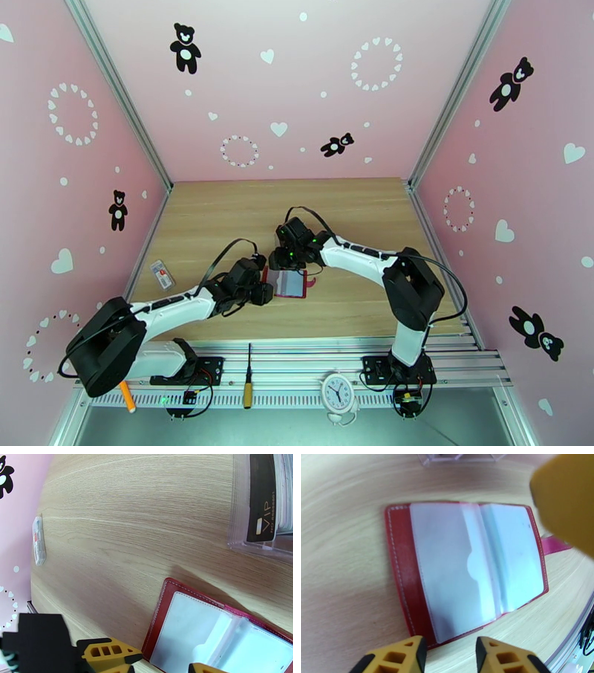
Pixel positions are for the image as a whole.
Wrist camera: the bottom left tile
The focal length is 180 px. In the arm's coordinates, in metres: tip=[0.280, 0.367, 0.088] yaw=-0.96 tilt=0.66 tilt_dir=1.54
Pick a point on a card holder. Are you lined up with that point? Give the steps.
Card holder: at (220, 645)
Spot straight below the gripper: (202, 632)
Gap right in the picture ~ 0.018 m
Gap up in the picture ~ -0.011 m
Picture right, in the arm's axes = (cos(yaw), sin(yaw)) = (cos(-0.96), sin(-0.96)) = (0.574, -0.819)
Picture up, in the arm's axes = (-sin(yaw), cos(yaw)) = (0.819, 0.574)
Move = gap right * picture right + gap up * picture up = 0.018 * (0.574, -0.819) + (-0.011) * (0.819, 0.574) = (0.001, -0.021) m
Goal = tip + move = (0.280, 0.367) + (0.001, -0.021) = (0.281, 0.346) m
Length of the move = sqrt(0.001**2 + (-0.021)**2) = 0.021 m
Lined up (within 0.02 m)? 0.021 >= 0.02, so no
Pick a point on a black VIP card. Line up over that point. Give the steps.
Black VIP card: at (260, 499)
Spot straight below the gripper: (202, 632)
Gap right in the picture ~ 0.049 m
Gap up in the picture ~ 0.100 m
Picture right, in the arm's axes = (cos(yaw), sin(yaw)) = (cos(-0.96), sin(-0.96)) = (0.574, -0.819)
Picture up, in the arm's axes = (-sin(yaw), cos(yaw)) = (0.819, 0.574)
Move = gap right * picture right + gap up * picture up = 0.049 * (0.574, -0.819) + 0.100 * (0.819, 0.574) = (0.110, 0.017) m
Goal = tip + move = (0.280, 0.367) + (0.110, 0.017) = (0.390, 0.384) m
Length of the move = sqrt(0.110**2 + 0.017**2) = 0.111 m
Lined up already (within 0.02 m)? 0.111 >= 0.02, so no
